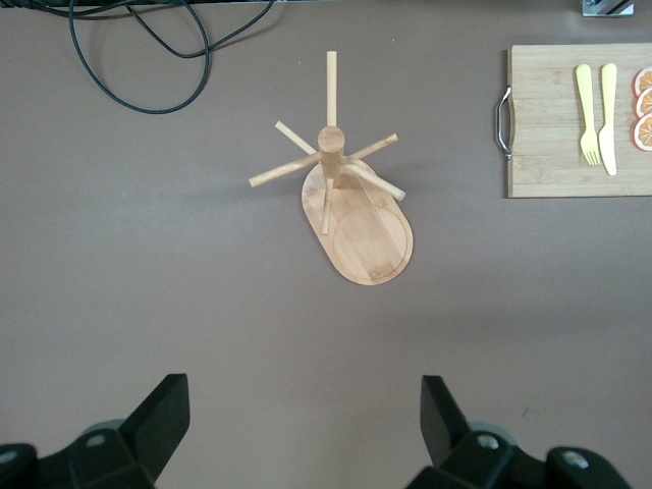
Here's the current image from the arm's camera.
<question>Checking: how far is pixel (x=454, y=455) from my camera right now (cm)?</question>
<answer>10.1 cm or so.</answer>
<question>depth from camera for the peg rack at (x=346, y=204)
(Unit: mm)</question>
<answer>635 mm or so.</answer>
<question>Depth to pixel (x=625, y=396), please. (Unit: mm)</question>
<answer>Estimated at 655 mm.</answer>
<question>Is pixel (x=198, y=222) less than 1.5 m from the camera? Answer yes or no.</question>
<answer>Yes.</answer>
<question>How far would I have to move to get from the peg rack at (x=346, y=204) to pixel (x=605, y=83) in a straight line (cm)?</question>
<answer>roughly 44.8 cm</answer>
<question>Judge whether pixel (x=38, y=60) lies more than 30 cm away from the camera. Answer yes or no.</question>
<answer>Yes.</answer>
